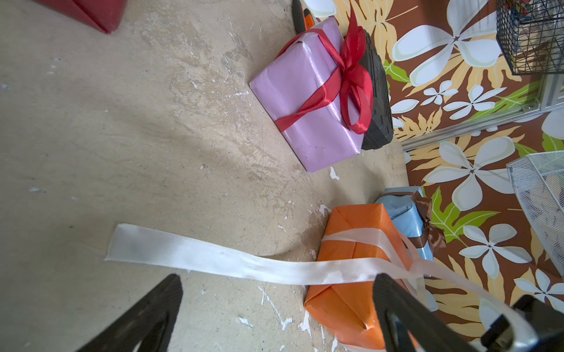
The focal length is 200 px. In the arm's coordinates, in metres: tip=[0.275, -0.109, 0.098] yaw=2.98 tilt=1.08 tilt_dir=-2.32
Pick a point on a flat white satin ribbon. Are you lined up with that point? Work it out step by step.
Flat white satin ribbon: pixel (213, 259)
Spot straight below the gripper: (199, 274)
Error right in the picture: about 0.011 m
Error up in the picture: about 0.010 m
Picture right, in the arm's axes = (cos(yaw), sin(yaw)) = (cos(2.98), sin(2.98)) = (-0.987, 0.161)
Picture up, in the arm's axes = (-sin(yaw), cos(yaw)) = (-0.161, -0.987)
Move = error right * picture right + error up * picture up = 0.011 * (-0.987, 0.161) + 0.010 * (-0.161, -0.987) = (-0.012, -0.008) m
Goal = tip + move = (0.275, -0.109) + (-0.012, -0.008) = (0.263, -0.117) m
Distance to move = sqrt((-0.012)^2 + (-0.008)^2) = 0.014 m
Lined up (within 0.02 m)? 0.014 < 0.02, so yes
